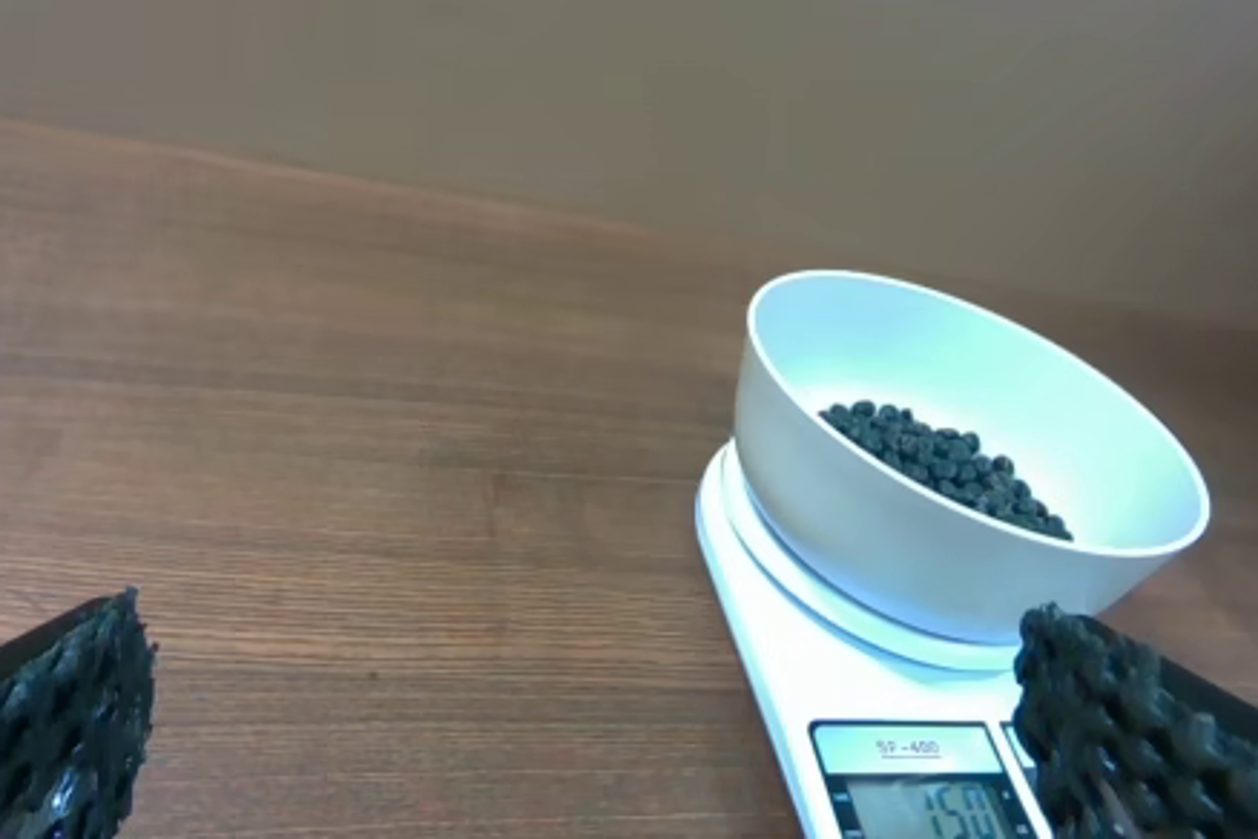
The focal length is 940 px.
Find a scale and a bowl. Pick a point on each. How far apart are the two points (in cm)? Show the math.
Scale: pixel (886, 699), depth ≈ 30.4 cm
Bowl: pixel (863, 337), depth ≈ 40.6 cm
Difference in the image plane ≈ 11.9 cm
Depth difference = 40.6 - 30.4 = 10.2 cm
Total distance = √(difference in the image plane² + depth difference²) = √(11.9² + 10.2²) = 15.7 cm
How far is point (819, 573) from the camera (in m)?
0.314
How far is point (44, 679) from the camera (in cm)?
7.8
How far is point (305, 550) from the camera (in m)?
0.323
